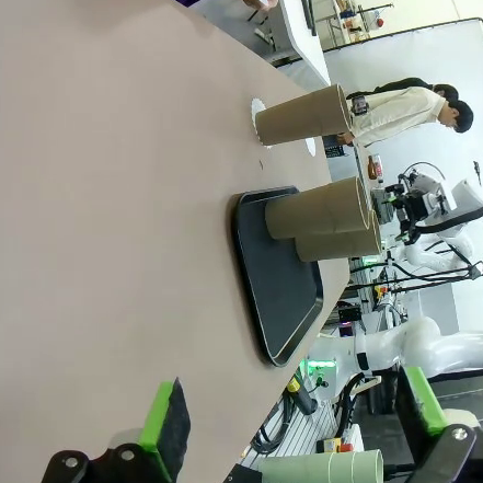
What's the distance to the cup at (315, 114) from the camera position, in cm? Somewhere near 63.7 centimetres.
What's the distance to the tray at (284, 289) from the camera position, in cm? Somewhere near 66.3 centimetres.
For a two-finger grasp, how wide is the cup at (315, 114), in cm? Maybe 6.9 centimetres.
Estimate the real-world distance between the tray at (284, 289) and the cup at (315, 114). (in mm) Roughly 298 millimetres in a straight line.
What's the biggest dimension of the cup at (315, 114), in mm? I'd put the cup at (315, 114) at 166 millimetres.
